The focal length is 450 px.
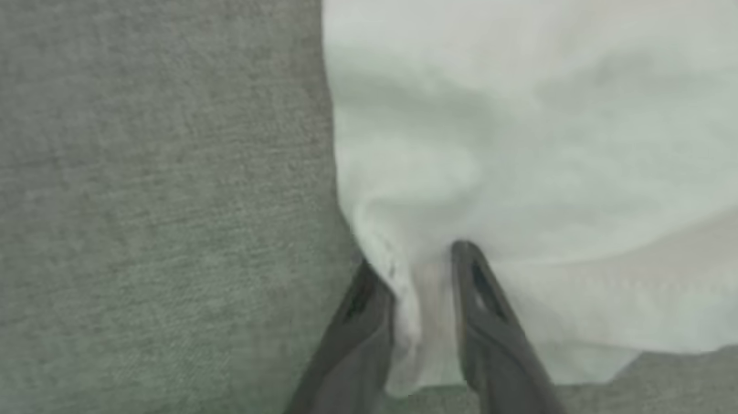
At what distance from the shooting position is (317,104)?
86mm

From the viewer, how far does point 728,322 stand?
8.6 centimetres

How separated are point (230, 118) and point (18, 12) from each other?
0.140 feet

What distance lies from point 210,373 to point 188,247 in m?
0.026

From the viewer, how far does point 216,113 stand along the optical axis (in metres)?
0.087

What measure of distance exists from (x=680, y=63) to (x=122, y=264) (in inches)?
4.53

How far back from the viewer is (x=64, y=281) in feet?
0.294

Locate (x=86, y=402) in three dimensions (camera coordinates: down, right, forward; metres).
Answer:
(0.040, -0.058, 0.092)

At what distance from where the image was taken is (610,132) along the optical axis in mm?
85

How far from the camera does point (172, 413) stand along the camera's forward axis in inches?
3.64

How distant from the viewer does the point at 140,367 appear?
0.091 metres

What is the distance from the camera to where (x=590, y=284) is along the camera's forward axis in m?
0.087

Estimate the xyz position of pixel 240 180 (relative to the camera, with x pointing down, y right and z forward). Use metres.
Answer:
(-0.005, -0.024, 0.087)

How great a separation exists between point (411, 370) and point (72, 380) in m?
0.069

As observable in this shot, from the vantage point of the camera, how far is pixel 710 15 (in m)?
0.082

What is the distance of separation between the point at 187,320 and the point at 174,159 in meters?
0.032

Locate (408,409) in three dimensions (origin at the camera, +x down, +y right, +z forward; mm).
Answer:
(43, 8, 92)
